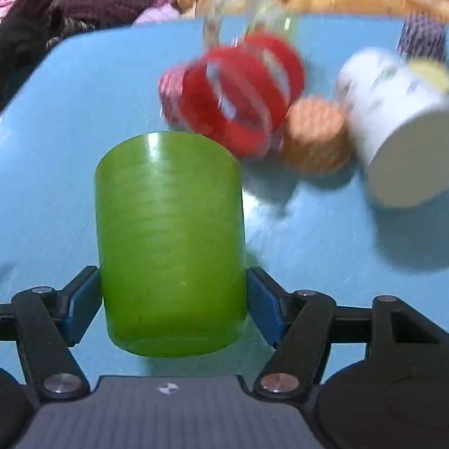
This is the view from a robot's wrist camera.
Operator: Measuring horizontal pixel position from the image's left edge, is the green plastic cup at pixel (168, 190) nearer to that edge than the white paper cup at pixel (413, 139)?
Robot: yes
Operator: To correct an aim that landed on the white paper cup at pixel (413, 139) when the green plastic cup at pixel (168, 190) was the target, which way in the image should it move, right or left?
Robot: left
